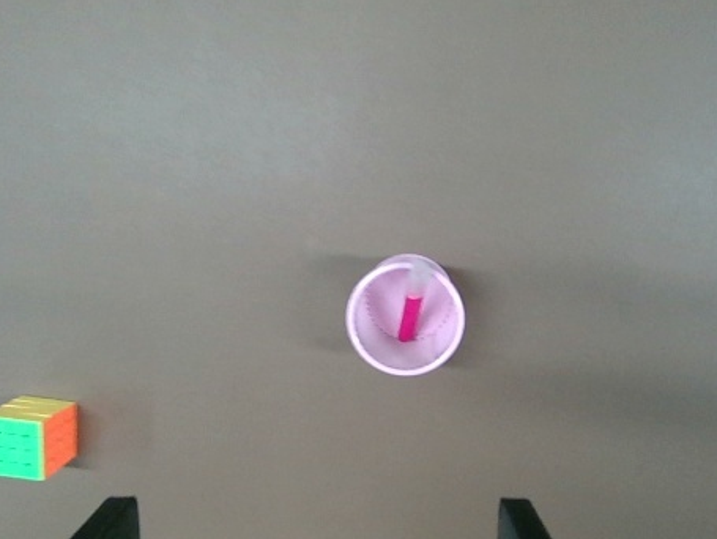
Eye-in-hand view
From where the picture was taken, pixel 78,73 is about 573 millimeters away.
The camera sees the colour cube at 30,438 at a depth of 563 millimeters.
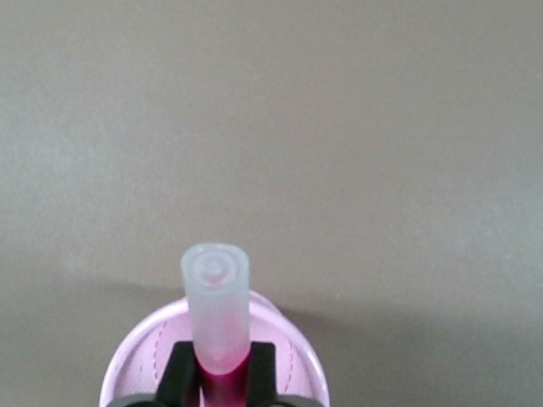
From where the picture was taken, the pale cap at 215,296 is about 132 millimeters away.
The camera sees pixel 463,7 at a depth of 328 millimeters.
